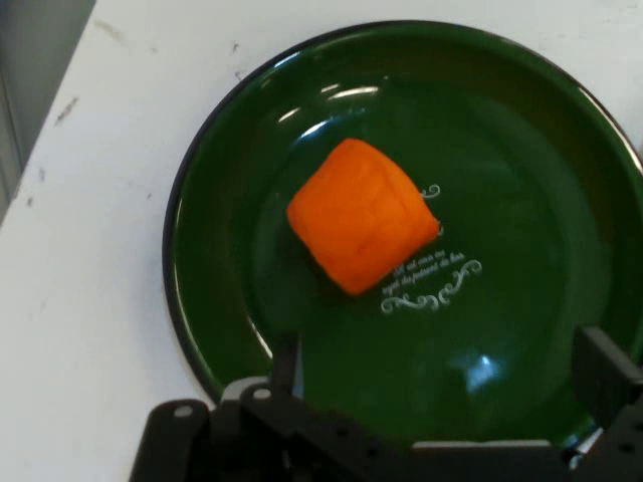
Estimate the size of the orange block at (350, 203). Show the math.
Actual size ≈ 5.5 cm
Endpoints: (321, 165), (398, 264)
Size in pixels = √((398 − 321)² + (264 − 165)²) = 125 px
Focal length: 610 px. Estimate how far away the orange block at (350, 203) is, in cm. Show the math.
Depth = focal length × actual size ÷ size in pixels = 610 × 5.5 ÷ 125 = 26.8 cm
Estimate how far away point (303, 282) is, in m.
0.299
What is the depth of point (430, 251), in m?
0.301
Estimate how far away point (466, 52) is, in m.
0.309
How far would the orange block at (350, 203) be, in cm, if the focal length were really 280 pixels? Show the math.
Depth = focal length × actual size ÷ size in pixels = 280 × 5.5 ÷ 125 = 12.3 cm
